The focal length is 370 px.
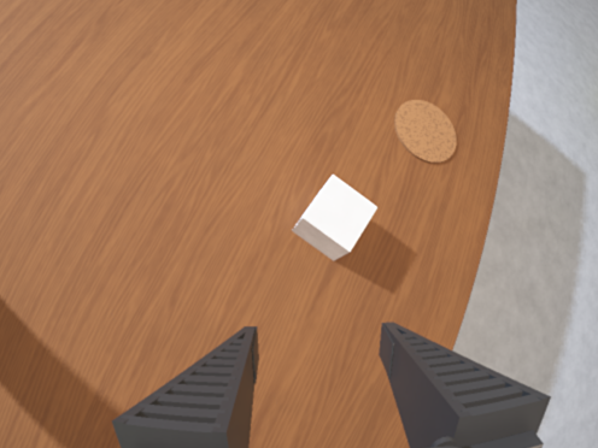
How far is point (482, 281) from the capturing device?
113.4cm

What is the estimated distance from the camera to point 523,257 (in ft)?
3.929

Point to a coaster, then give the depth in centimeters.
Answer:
[424, 131], 47.3 centimeters

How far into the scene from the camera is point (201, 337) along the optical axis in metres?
0.356

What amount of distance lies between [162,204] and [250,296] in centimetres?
13.6

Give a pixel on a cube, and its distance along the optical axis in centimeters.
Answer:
(335, 219), 35.7 centimeters

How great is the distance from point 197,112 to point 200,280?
0.195 metres

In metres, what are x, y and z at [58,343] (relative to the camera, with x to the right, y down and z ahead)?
(-0.250, 0.125, 0.320)

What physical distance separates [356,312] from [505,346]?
1000 millimetres

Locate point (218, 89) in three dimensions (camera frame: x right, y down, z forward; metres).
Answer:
(-0.097, -0.164, 0.430)

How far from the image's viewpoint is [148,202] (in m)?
0.379

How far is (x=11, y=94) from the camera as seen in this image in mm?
372

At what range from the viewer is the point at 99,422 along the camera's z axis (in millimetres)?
309

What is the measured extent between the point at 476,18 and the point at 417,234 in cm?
47.5

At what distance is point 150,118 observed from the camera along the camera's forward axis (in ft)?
1.323

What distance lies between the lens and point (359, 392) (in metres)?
0.373
